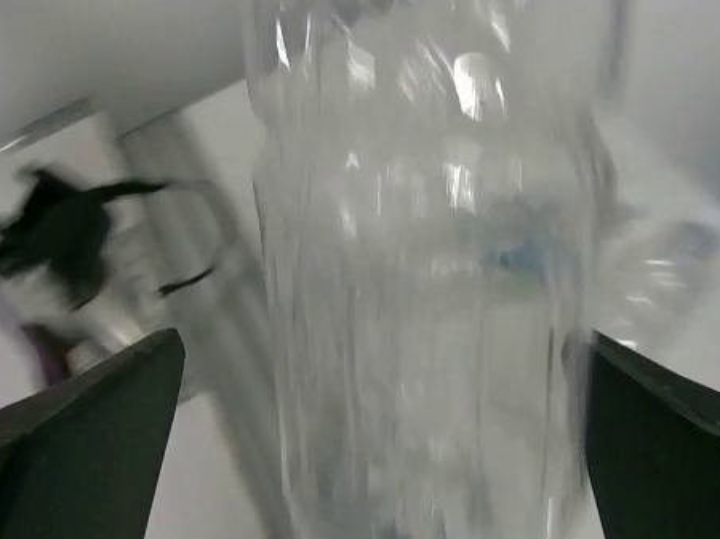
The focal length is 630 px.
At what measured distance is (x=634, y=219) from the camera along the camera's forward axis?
0.507m

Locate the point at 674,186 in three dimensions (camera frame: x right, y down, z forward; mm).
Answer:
(264, -70, 517)

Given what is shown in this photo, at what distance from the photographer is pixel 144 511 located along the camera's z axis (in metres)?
0.127

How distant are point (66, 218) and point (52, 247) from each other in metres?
0.024

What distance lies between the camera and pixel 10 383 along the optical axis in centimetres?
54.0

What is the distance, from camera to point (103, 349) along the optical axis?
516 mm

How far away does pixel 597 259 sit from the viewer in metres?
0.494

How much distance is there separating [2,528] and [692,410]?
0.096 m

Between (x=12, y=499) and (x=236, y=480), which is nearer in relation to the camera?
(x=12, y=499)

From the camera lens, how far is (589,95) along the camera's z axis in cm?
59.5

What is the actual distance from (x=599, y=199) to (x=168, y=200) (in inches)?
16.06

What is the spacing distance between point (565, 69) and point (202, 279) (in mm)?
410

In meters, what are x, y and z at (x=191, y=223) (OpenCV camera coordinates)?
(-0.162, -0.045, 0.609)

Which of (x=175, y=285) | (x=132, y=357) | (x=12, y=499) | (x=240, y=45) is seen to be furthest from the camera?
(x=240, y=45)

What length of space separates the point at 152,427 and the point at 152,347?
0.017 metres

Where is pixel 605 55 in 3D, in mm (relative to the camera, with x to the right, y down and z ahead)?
(249, -217, 620)

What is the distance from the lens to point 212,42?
757 mm

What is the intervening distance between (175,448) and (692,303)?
1.311 ft

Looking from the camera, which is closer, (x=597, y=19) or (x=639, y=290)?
(x=639, y=290)

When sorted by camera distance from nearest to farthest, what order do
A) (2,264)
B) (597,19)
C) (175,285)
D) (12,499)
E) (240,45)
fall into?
(12,499), (2,264), (175,285), (597,19), (240,45)

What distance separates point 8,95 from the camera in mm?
722

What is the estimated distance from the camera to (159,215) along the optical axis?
2.047ft

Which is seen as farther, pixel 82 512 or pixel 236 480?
pixel 236 480
